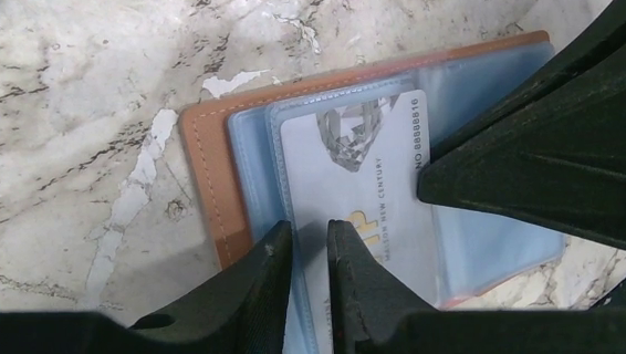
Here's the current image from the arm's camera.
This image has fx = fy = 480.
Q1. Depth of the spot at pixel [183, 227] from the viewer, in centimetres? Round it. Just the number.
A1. 15

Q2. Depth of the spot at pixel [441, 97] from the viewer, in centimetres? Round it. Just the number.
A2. 18

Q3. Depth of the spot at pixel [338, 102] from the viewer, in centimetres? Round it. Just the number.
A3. 15

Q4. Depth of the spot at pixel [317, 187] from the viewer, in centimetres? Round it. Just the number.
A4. 15

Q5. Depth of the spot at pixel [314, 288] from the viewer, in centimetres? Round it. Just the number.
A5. 16

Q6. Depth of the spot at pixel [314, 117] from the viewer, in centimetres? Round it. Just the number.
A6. 15

